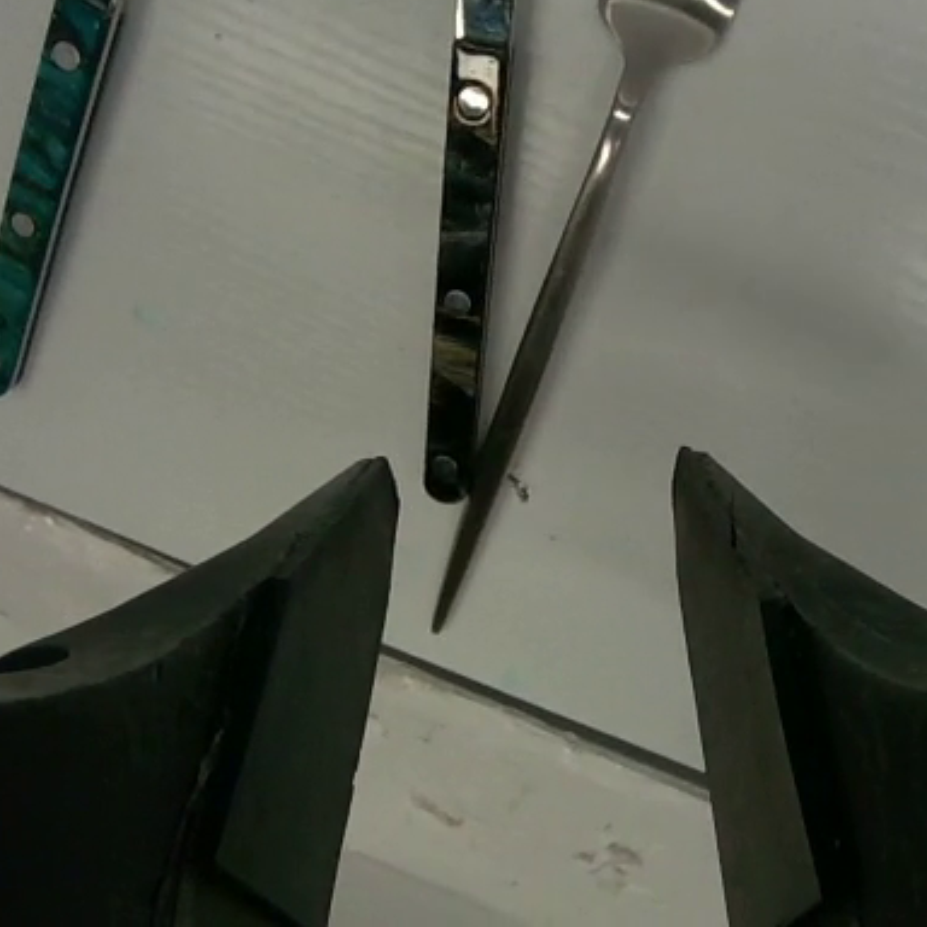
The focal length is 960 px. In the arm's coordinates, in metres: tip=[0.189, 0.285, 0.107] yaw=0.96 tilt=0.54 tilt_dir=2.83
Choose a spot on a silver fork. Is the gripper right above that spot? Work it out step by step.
Silver fork: at (599, 203)
Going straight down, the gripper lands at: (606, 314)
Error right in the image ≈ -0.001 m
Error up in the image ≈ 0.026 m
Image right, in the arm's axes = (cos(yaw), sin(yaw)) = (cos(0.96), sin(0.96)) = (0.574, 0.819)
Image up, in the arm's axes = (-sin(yaw), cos(yaw)) = (-0.819, 0.574)
Move = error right × image right + error up × image up = -0.001 × (0.574, 0.819) + 0.026 × (-0.819, 0.574) = (-0.022, 0.014) m
Goal = tip + move = (0.189, 0.285) + (-0.022, 0.014) = (0.167, 0.299) m
Distance to move = √((-0.022)² + 0.014²) = 0.026 m
Lined up (within 0.02 m)? 0.026 ≥ 0.02, so no
